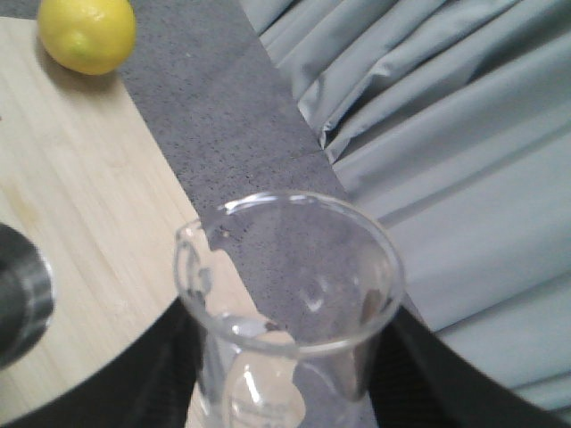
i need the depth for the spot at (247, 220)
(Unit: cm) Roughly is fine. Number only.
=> 9
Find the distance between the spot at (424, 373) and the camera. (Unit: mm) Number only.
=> 78
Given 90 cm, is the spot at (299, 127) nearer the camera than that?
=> yes
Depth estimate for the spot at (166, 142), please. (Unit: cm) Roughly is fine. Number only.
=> 41
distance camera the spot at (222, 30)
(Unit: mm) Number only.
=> 597
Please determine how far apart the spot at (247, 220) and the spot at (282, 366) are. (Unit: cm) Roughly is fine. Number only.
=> 3
